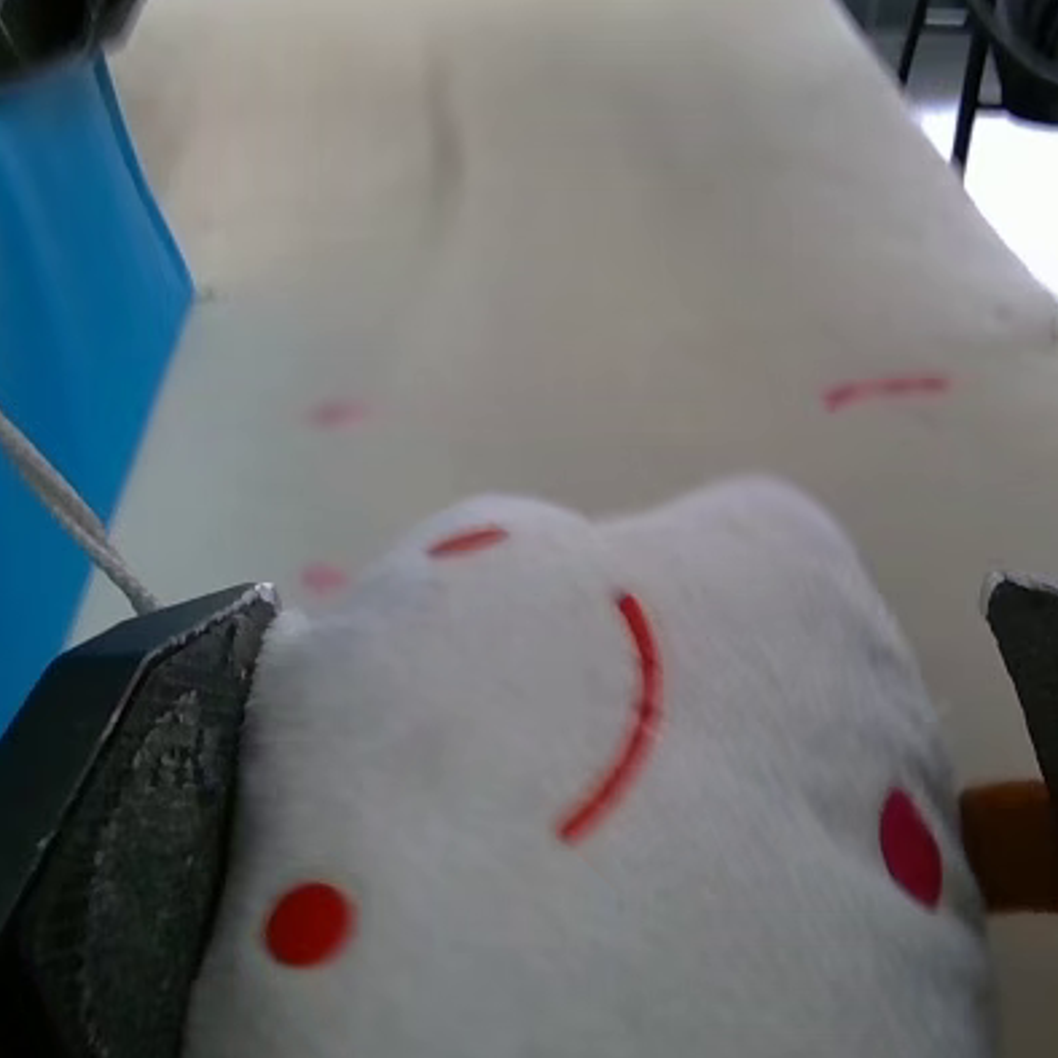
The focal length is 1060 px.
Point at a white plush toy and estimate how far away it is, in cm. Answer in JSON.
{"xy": [597, 871], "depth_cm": 6.9}
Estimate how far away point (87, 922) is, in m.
0.06
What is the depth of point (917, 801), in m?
0.07
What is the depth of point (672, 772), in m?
0.07
